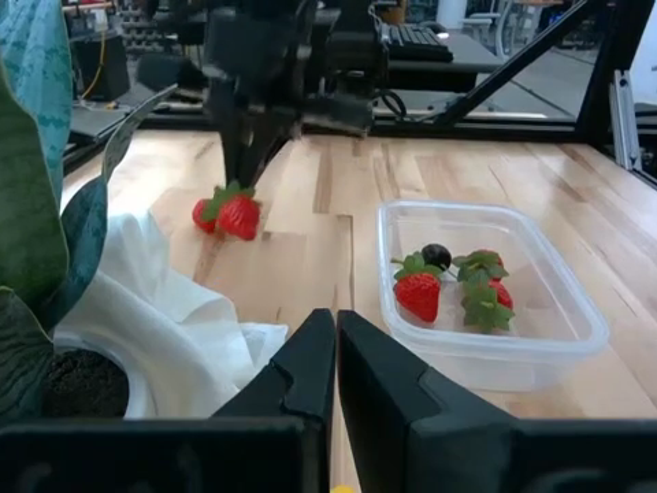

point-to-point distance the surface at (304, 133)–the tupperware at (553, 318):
0.513 m.
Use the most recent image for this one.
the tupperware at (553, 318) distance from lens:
0.314 m.
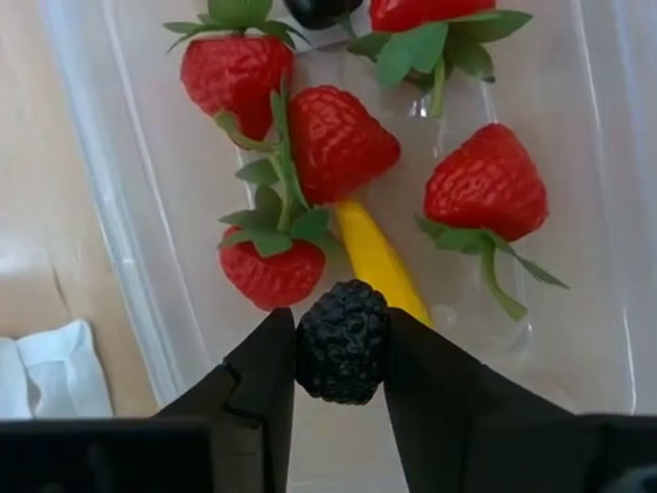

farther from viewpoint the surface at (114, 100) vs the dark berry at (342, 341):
The surface at (114, 100).
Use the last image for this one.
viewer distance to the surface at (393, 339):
0.091 m.
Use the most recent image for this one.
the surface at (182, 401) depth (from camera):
0.061 m.
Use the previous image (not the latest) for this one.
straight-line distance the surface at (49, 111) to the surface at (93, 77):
3.738 m.
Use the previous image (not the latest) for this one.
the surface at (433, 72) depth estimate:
1.004 m.
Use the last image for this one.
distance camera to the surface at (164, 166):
0.182 m.
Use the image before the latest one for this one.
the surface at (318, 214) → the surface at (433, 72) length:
0.669 m.
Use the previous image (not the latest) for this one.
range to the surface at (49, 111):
0.152 m.
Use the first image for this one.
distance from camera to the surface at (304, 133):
0.728 m.
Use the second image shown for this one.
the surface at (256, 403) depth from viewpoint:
0.061 m.
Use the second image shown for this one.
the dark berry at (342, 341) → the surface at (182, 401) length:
0.043 m.
